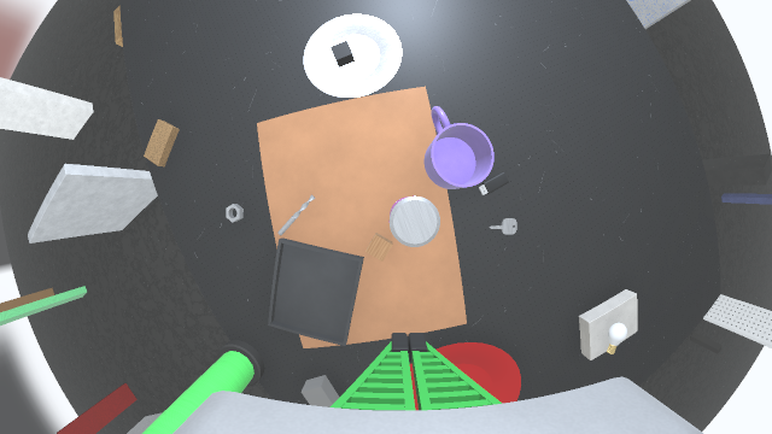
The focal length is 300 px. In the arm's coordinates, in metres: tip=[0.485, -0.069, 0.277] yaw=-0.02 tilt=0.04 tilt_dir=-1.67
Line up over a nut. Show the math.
Nut: pixel (238, 212)
Where the gripper would land: (396, 246)
Offset right in the image ≈ -0.248 m
Offset up in the image ≈ 0.048 m
Image right, in the arm's axes = (cos(yaw), sin(yaw)) = (cos(-0.02), sin(-0.02)) = (1.000, -0.020)
Image up, in the arm's axes = (-sin(yaw), cos(yaw)) = (0.020, 1.000)
Move = offset right * image right + offset up * image up = -0.248 * (1.000, -0.020) + 0.048 * (0.020, 1.000) = (-0.247, 0.053) m
New position = tip + move = (0.485, -0.069) + (-0.247, 0.053) = (0.238, -0.016) m
Length of the move = sqrt((-0.247)^2 + 0.053^2) = 0.253 m
Lined up already (within 0.02 m)? 0.253 >= 0.02, so no
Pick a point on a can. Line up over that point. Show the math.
Can: pixel (414, 221)
Where the gripper would land: (396, 246)
Offset right in the image ≈ 0.015 m
Offset up in the image ≈ 0.047 m
Image right, in the arm's axes = (cos(yaw), sin(yaw)) = (cos(-0.02), sin(-0.02)) = (1.000, -0.020)
Image up, in the arm's axes = (-sin(yaw), cos(yaw)) = (0.020, 1.000)
Move = offset right * image right + offset up * image up = 0.015 * (1.000, -0.020) + 0.047 * (0.020, 1.000) = (0.016, 0.047) m
New position = tip + move = (0.485, -0.069) + (0.016, 0.047) = (0.501, -0.022) m
Length of the move = sqrt(0.016^2 + 0.047^2) = 0.050 m
Lined up already (within 0.02 m)? 0.050 >= 0.02, so no
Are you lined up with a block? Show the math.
Block: pixel (320, 392)
Where the gripper would land: (396, 246)
Offset right in the image ≈ -0.119 m
Offset up in the image ≈ -0.243 m
Image right, in the arm's axes = (cos(yaw), sin(yaw)) = (cos(-0.02), sin(-0.02)) = (1.000, -0.020)
Image up, in the arm's axes = (-sin(yaw), cos(yaw)) = (0.020, 1.000)
Move = offset right * image right + offset up * image up = -0.119 * (1.000, -0.020) + (-0.243) * (0.020, 1.000) = (-0.124, -0.241) m
New position = tip + move = (0.485, -0.069) + (-0.124, -0.241) = (0.361, -0.310) m
Length of the move = sqrt((-0.124)^2 + (-0.241)^2) = 0.271 m
Lined up (within 0.02 m)? 0.271 >= 0.02, so no
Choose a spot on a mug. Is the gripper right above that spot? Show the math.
Mug: pixel (457, 153)
Where the gripper would land: (396, 246)
Offset right in the image ≈ 0.089 m
Offset up in the image ≈ 0.139 m
Image right, in the arm's axes = (cos(yaw), sin(yaw)) = (cos(-0.02), sin(-0.02)) = (1.000, -0.020)
Image up, in the arm's axes = (-sin(yaw), cos(yaw)) = (0.020, 1.000)
Move = offset right * image right + offset up * image up = 0.089 * (1.000, -0.020) + 0.139 * (0.020, 1.000) = (0.092, 0.137) m
New position = tip + move = (0.485, -0.069) + (0.092, 0.137) = (0.577, 0.068) m
Length of the move = sqrt(0.092^2 + 0.137^2) = 0.165 m
Lined up (within 0.02 m)? 0.165 >= 0.02, so no
